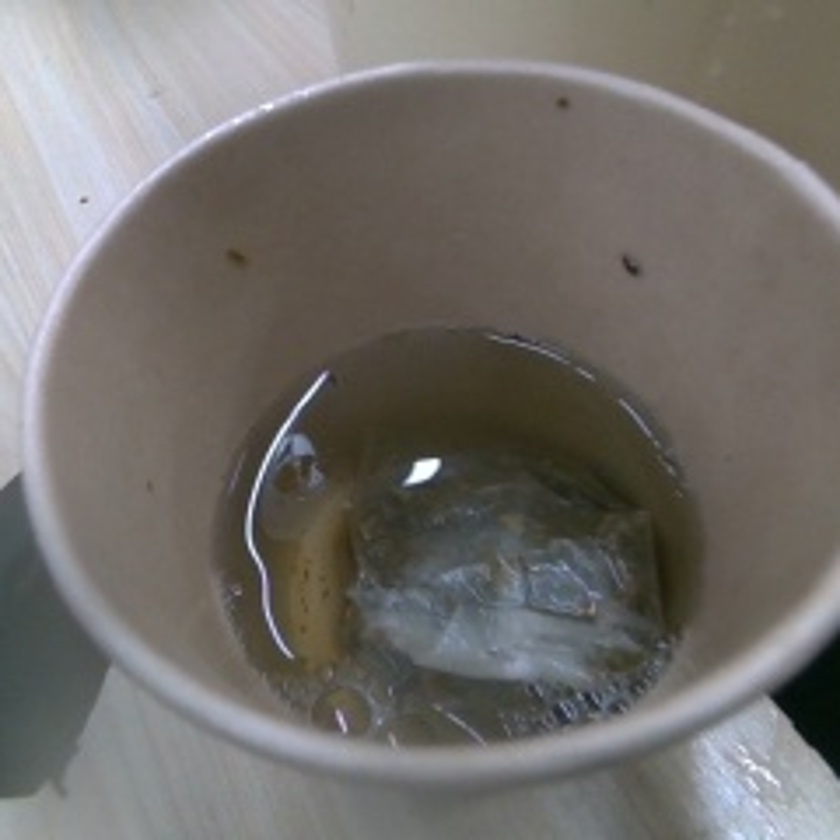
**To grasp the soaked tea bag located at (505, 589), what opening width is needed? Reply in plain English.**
3.4 centimetres

